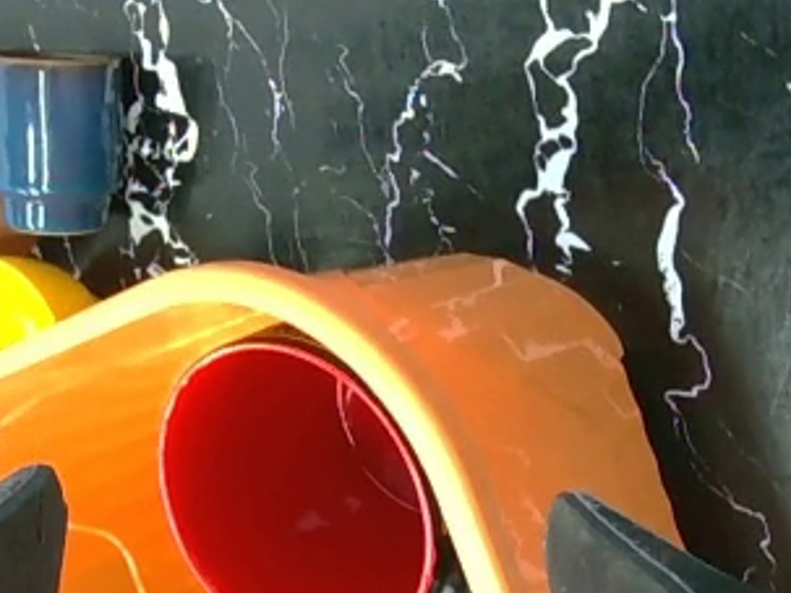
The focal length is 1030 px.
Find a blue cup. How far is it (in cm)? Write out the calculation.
Location: (53, 103)
Opposite edges: (53, 56), (53, 233)
Size in the image = 233 − 56 = 177 px
Real size ≈ 8.1 cm
Distance from the camera = focal length × real size / size in the image = 1030 × 8.1 / 177 = 47.1 cm
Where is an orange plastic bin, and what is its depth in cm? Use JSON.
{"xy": [489, 361], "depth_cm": 28.7}
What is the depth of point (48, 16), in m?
0.53
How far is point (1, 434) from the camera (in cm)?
42.2
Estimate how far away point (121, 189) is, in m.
0.52
